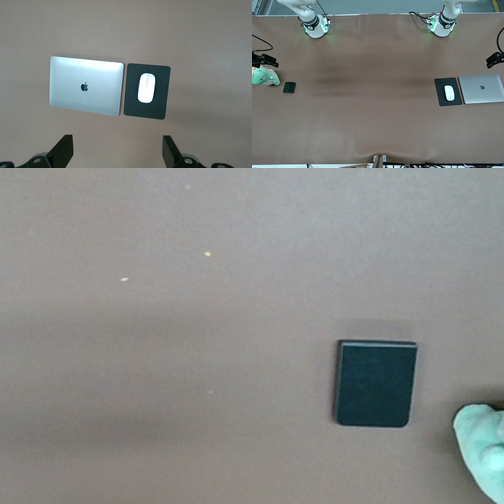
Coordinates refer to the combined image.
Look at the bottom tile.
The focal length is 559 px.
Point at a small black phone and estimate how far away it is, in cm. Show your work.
Location: (375, 383)
Endpoints: (373, 426), (376, 340)
Apparent span = √((376 - 373)² + (426 - 340)²) = 86 px
Real span ≈ 8.5 cm
Distance from the camera = focal length · real span / apparent span = 559 · 8.5 / 86 = 55.2 cm
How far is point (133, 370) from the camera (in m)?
0.558
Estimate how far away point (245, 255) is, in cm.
52.1
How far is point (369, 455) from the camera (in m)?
0.565
